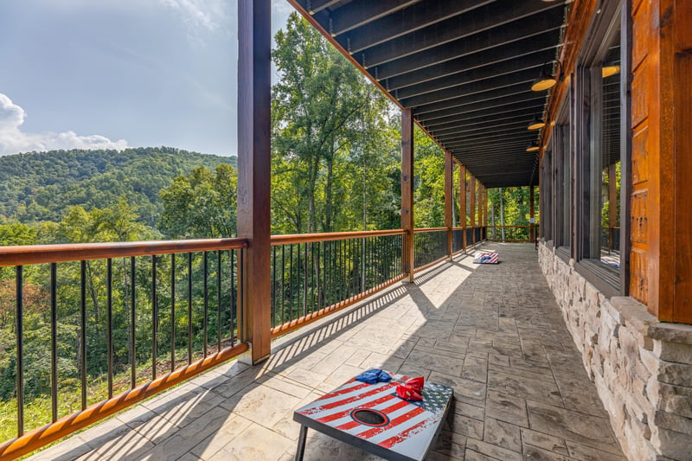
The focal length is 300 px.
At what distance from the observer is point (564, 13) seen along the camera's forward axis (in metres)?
2.98

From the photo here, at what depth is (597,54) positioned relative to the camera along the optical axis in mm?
2383

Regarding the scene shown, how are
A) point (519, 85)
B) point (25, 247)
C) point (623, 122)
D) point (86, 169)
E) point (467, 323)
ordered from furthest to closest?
point (86, 169)
point (519, 85)
point (467, 323)
point (623, 122)
point (25, 247)

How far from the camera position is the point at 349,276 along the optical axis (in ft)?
13.4

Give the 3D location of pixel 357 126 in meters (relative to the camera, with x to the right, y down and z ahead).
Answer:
(0.66, -5.84, 16.64)

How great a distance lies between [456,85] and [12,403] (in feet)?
67.0

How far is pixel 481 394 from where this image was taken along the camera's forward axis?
188 centimetres

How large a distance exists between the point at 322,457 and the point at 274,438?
0.97ft

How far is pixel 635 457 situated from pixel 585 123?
7.93 ft

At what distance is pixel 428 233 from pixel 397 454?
6206 mm

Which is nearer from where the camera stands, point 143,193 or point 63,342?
point 63,342

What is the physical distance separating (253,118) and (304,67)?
644 inches

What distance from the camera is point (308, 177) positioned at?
16.8 meters

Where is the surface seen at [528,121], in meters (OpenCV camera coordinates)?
(3.58, -2.15, 5.82)

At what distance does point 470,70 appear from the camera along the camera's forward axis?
4.10 m

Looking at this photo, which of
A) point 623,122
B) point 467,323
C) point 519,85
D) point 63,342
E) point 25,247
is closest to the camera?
point 25,247

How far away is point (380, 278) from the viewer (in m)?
4.98

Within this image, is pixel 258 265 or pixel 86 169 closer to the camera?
pixel 258 265

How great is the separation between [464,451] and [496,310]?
2.62 metres

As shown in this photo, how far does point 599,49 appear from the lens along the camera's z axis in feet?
7.59

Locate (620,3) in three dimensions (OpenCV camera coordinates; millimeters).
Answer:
(1636, -1356, 1762)

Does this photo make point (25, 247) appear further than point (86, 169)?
No

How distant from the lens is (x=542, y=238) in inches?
257
